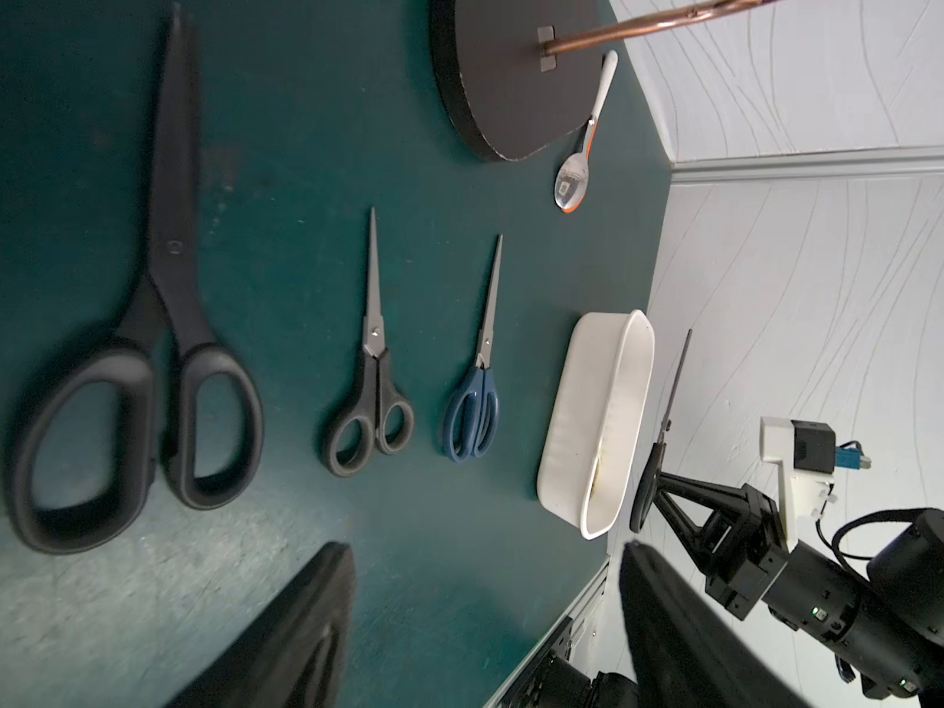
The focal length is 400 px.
How far should I advance the hand so its fingertips are level with the blue-handled scissors at (473, 404)? No need to be exact.

19 centimeters

The white storage box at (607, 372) — depth? No need to be exact.

43 centimeters

Along the approach vector, what's the offset from the TCP to the black scissors at (72, 529)? No need to be exact.

3 centimeters

Work out how far left or right the white storage box is from the claw. No need to be exact.

13 centimeters right

Compared with the jaws, is the blue-handled scissors at (473, 404) on the left or the right?

left

Operator check: the black scissors at (72, 529) left or right of TCP?

left

